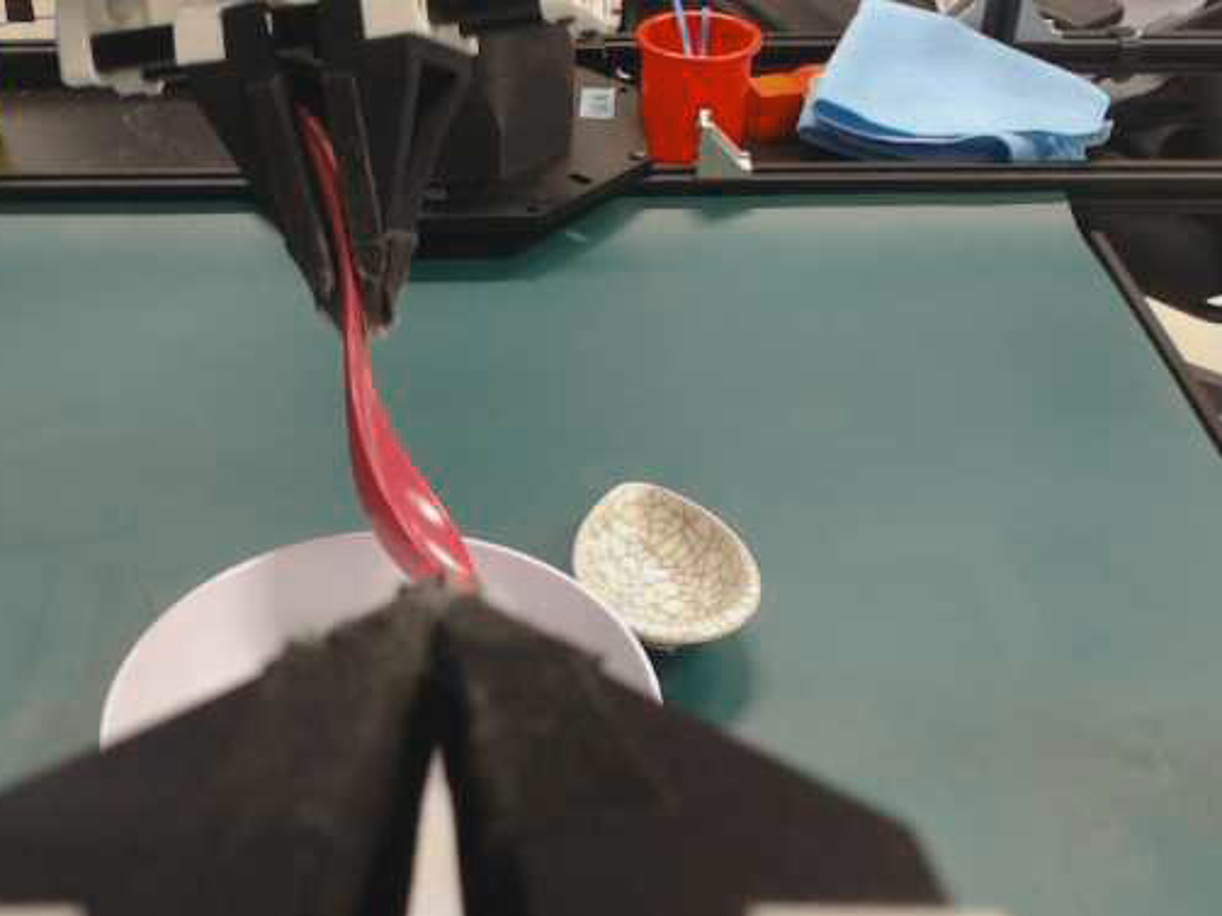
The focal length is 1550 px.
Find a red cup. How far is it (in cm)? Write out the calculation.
Location: (693, 81)
Edges: (640, 83), (749, 83)
Size in the image = 749 − 640 = 109 px
True size ≈ 5.7 cm
Distance from the camera = focal length × true size ÷ size in the image = 1550 × 5.7 ÷ 109 = 81.1 cm
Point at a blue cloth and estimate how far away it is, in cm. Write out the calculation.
Location: (958, 93)
Edges: (824, 65), (1099, 148)
Size in the image = √((1099 − 824)² + (148 − 65)²) = 287 px
True size ≈ 15.4 cm
Distance from the camera = focal length × true size ÷ size in the image = 1550 × 15.4 ÷ 287 = 83.2 cm
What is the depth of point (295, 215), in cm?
36.8
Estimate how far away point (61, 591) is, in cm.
56.0
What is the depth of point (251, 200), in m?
0.80
